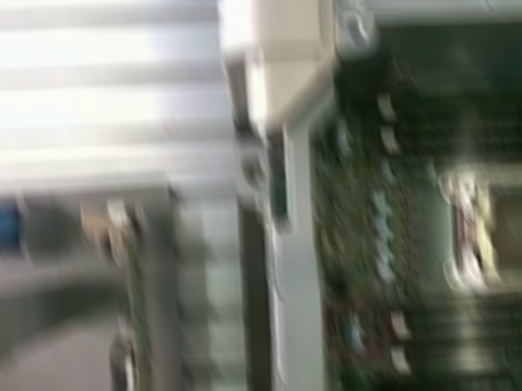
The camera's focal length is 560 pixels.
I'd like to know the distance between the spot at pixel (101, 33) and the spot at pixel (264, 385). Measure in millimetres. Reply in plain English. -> A straight line from the spot at pixel (101, 33) to the spot at pixel (264, 385) would be 257 millimetres long.
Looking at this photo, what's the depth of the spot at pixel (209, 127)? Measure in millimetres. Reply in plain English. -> The distance from the camera to the spot at pixel (209, 127) is 381 millimetres.
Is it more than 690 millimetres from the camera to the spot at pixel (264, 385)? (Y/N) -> N
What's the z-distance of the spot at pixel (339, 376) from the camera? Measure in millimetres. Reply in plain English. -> Relative to the camera, the spot at pixel (339, 376) sits at a depth of 350 millimetres.
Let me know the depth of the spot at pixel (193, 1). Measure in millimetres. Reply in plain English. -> The distance from the camera to the spot at pixel (193, 1) comes out to 389 millimetres.
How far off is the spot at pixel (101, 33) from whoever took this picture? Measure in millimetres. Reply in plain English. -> In this image, the depth of the spot at pixel (101, 33) is roughly 387 millimetres.
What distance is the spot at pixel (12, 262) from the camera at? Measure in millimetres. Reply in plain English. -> The spot at pixel (12, 262) lies at roughly 366 millimetres from the camera.
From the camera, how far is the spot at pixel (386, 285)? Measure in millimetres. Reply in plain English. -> From where the picture was taken, the spot at pixel (386, 285) is about 354 millimetres away.
